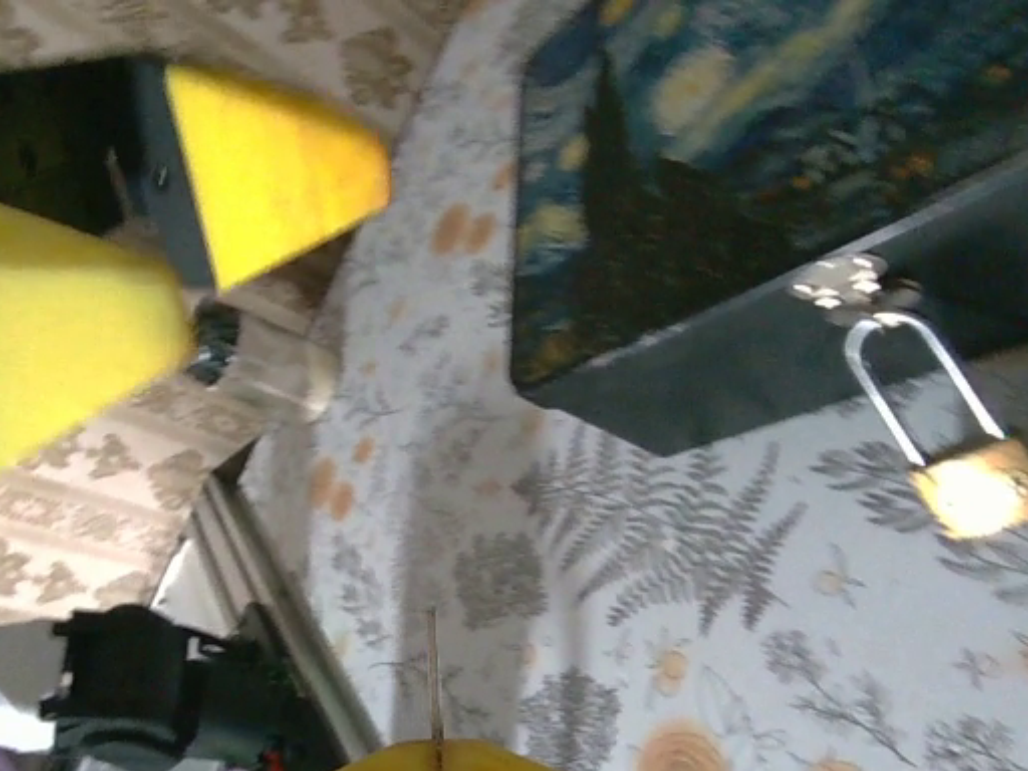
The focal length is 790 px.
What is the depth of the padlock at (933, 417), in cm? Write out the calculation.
Real size ~ 7.2 cm
Opposite edges: (863, 317), (1011, 527)
Apparent size = sqrt((1011 - 863)**2 + (527 - 317)**2) = 257 px
Distance = focal length * real size / apparent size = 790 * 7.2 / 257 = 22.1 cm
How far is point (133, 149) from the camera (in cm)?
19.5
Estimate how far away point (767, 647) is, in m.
0.277
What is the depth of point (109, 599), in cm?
79.5
